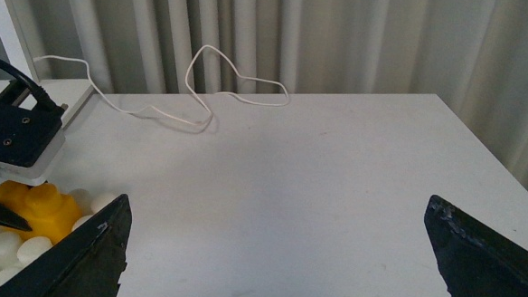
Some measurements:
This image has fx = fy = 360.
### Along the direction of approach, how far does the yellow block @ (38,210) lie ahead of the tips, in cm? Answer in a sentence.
The along-axis distance from the fingertips to the yellow block @ (38,210) works out to 13.7cm.

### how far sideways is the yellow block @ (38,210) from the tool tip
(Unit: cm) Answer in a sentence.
The TCP must translate sideways to align with the yellow block @ (38,210), by 17.2cm to the left.

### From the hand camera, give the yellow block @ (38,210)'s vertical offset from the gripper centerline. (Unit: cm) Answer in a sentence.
In the wrist camera image, the vertical offset of the yellow block @ (38,210) from the gripper's pointing line is 13.4cm down.

